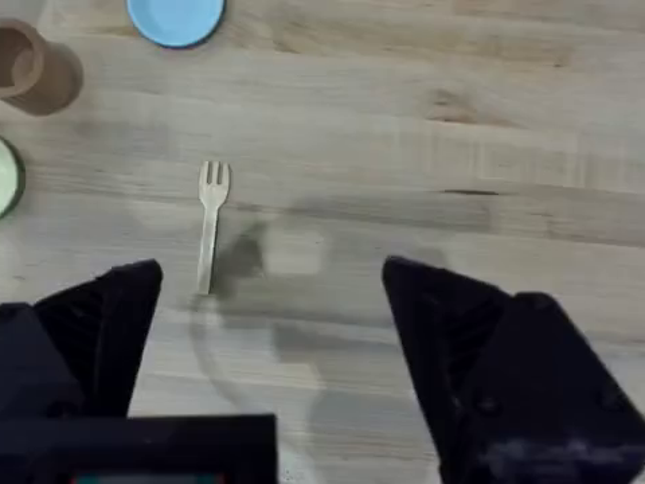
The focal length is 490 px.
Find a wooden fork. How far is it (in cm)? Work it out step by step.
Location: (211, 230)
Edges: (211, 284), (214, 160)
Span in the image = √((214 − 211)² + (284 − 160)²) = 124 px
Physical span ≈ 10.4 cm
Distance from the camera = focal length × physical span ÷ span in the image = 490 × 10.4 ÷ 124 = 41.1 cm
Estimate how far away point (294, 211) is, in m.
0.414
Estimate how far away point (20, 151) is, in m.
0.413
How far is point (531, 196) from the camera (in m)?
0.414
